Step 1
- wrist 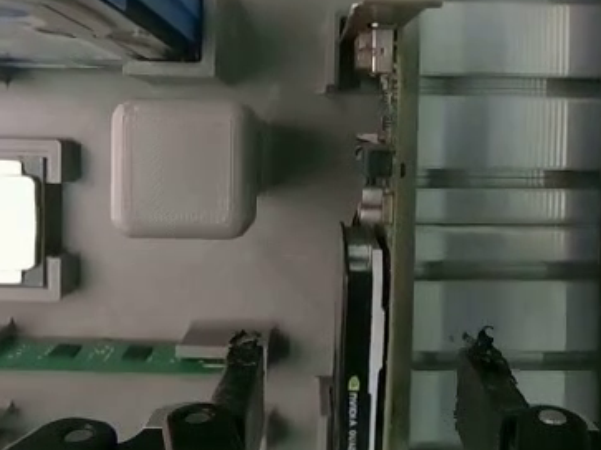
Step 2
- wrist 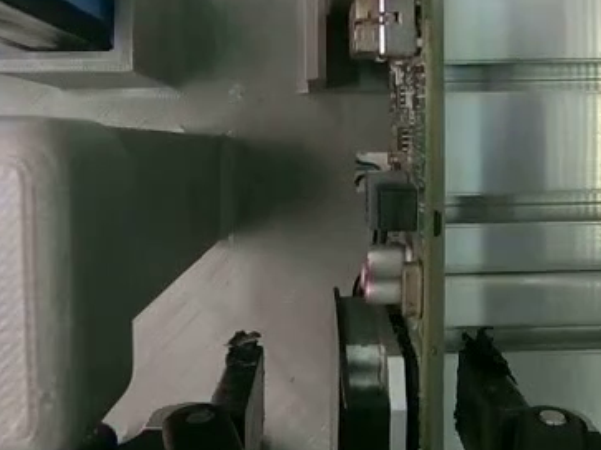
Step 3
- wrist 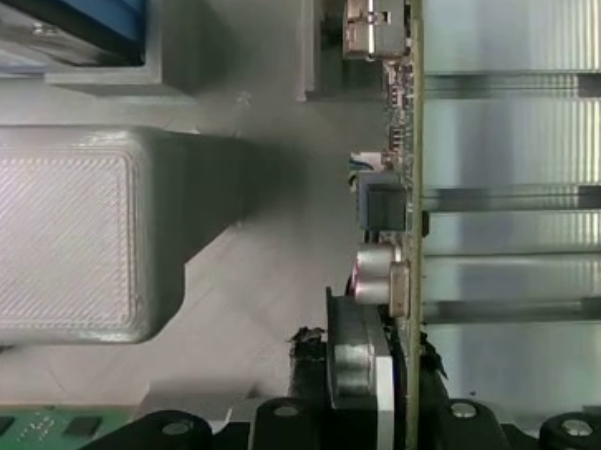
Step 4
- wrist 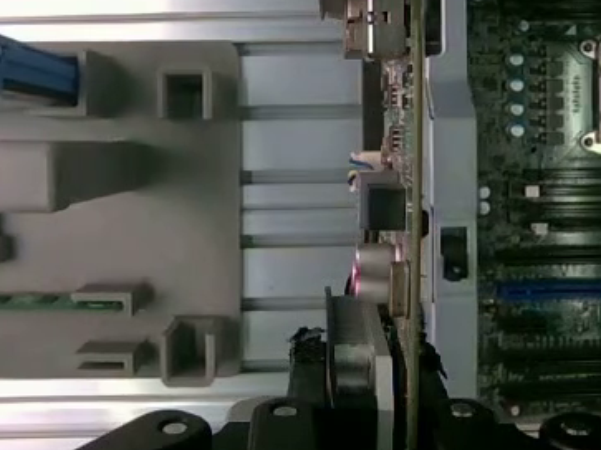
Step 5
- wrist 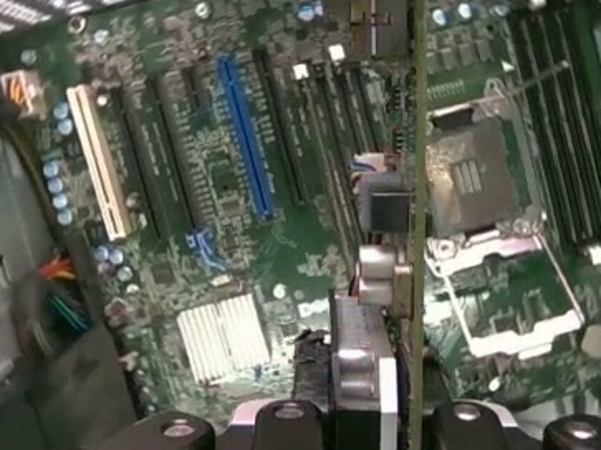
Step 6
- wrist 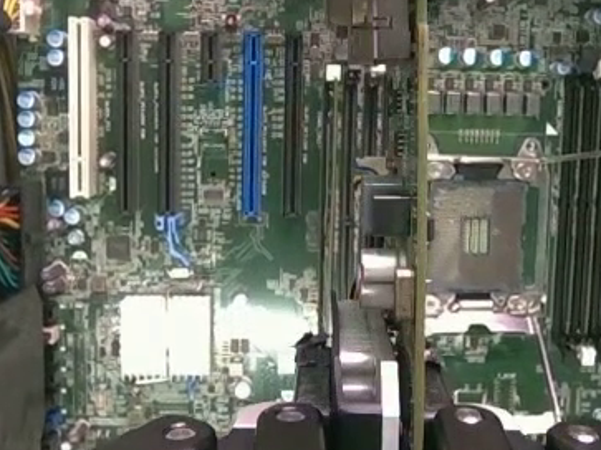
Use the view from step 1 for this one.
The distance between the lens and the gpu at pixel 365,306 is 8 in.
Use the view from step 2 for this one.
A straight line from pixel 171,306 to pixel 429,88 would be 5 in long.
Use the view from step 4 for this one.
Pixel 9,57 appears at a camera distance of 11 in.
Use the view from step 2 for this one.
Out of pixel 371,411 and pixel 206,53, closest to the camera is pixel 371,411.
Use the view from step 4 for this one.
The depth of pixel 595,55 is 14 in.
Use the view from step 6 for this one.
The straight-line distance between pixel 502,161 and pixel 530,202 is 1 in.
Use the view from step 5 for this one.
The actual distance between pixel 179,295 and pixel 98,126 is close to 4 in.
